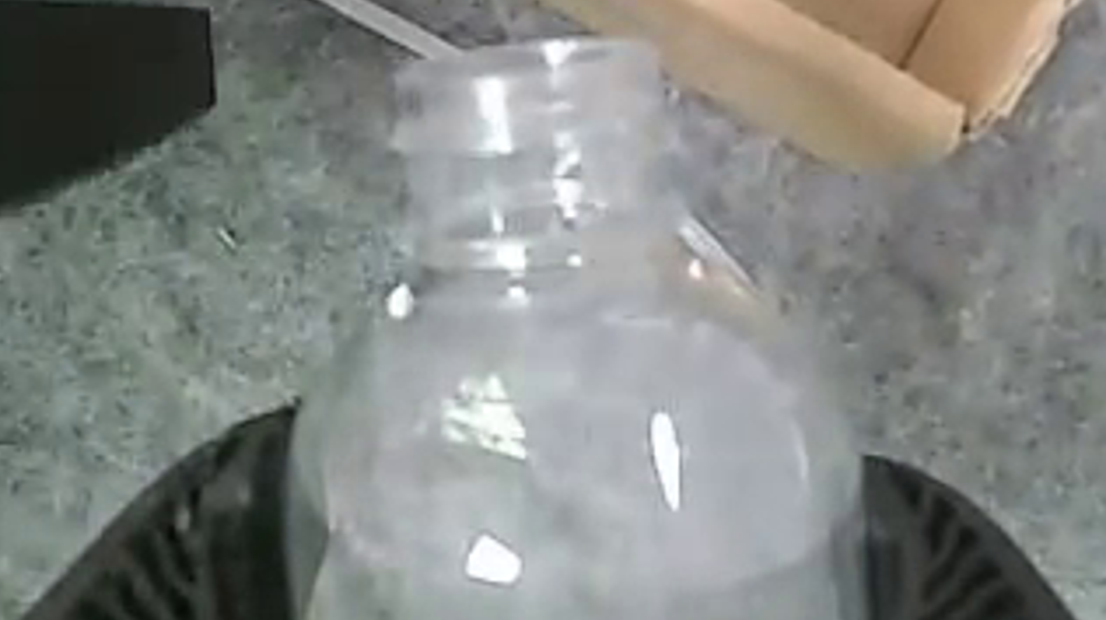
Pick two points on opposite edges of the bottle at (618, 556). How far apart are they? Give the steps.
Physical size: about 4.3 cm
Opposite edges: (295, 556), (859, 556)
Size in pixels = 859 - 295 = 564 px
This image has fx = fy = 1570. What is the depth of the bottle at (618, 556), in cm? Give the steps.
Distance = focal length * physical size / size in pixels = 1570 * 4.3 / 564 = 12.0 cm
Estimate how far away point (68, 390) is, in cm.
21.3
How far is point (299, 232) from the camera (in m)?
0.22
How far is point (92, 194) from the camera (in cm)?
21.5
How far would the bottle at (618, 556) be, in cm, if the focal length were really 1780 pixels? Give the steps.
Distance = focal length * physical size / size in pixels = 1780 * 4.3 / 564 = 13.6 cm
